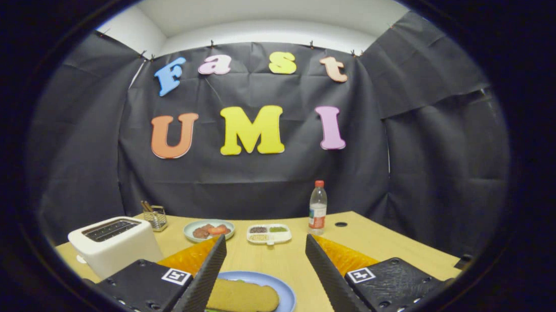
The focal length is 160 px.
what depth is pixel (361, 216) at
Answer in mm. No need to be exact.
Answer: approximately 654 millimetres
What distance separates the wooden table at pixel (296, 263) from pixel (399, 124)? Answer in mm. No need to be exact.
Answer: approximately 1016 millimetres
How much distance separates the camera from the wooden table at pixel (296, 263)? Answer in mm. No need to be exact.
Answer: approximately 345 millimetres
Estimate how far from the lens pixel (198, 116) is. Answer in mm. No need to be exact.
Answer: approximately 858 millimetres
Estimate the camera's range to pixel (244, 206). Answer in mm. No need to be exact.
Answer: approximately 833 millimetres
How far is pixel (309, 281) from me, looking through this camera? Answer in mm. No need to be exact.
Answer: approximately 255 millimetres
